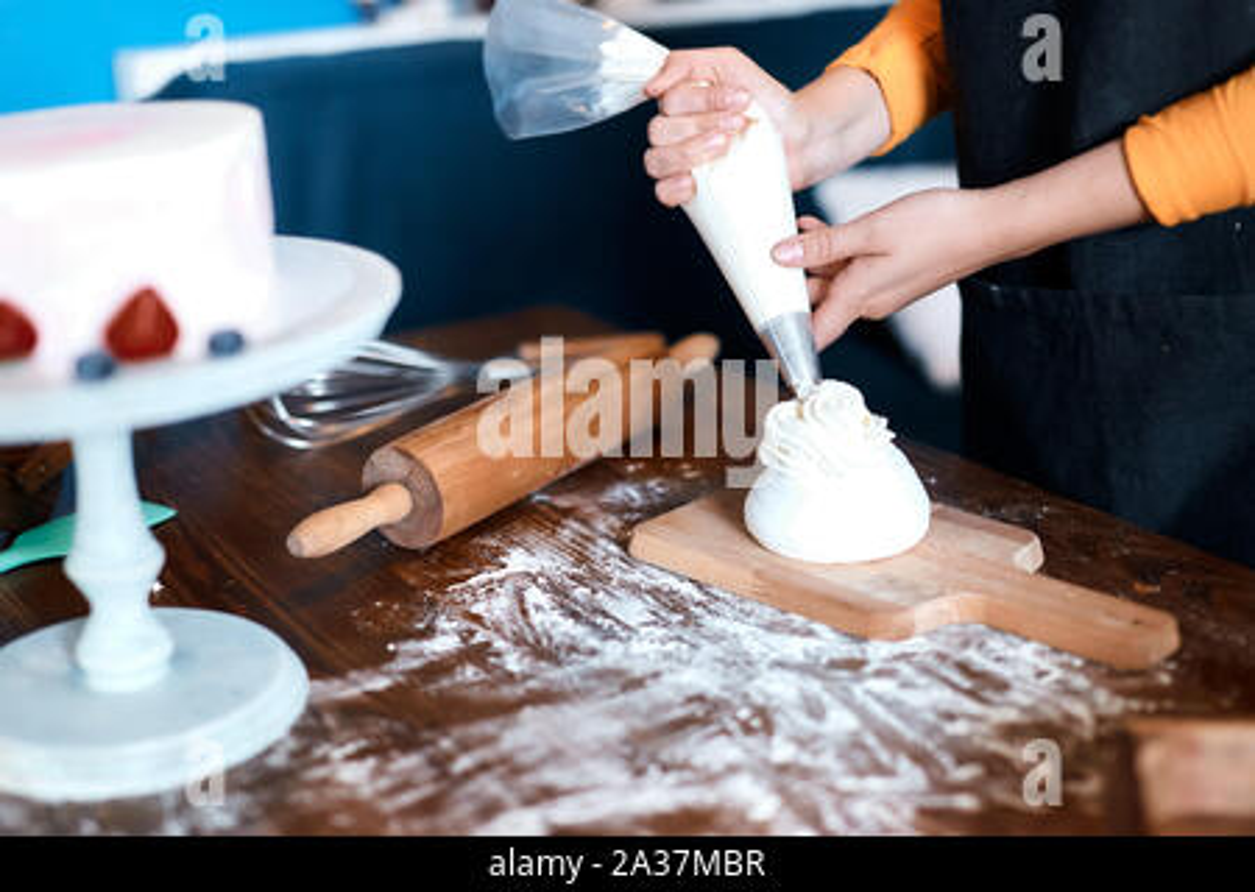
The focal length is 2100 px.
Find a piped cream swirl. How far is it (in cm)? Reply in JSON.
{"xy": [824, 433], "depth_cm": 115.7}
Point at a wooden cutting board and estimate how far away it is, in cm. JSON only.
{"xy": [913, 581], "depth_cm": 113.4}
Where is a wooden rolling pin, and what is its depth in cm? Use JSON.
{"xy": [483, 480], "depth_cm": 123.9}
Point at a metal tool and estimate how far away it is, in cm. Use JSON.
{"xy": [408, 388], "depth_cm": 154.0}
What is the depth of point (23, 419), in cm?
92.4
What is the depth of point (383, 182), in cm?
200.2
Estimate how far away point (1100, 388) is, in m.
1.319
